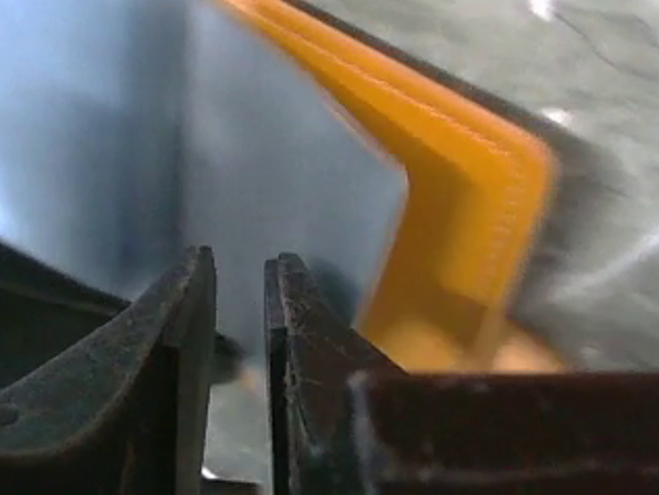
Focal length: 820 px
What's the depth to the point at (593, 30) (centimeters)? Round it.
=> About 12 centimeters.
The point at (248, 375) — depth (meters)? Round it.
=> About 0.20 meters.
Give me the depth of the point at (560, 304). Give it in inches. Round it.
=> About 6 inches.
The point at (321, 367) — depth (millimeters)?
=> About 90 millimeters.
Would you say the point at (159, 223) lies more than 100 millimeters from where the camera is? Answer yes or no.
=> Yes.
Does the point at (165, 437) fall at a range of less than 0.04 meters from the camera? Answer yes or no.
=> No.
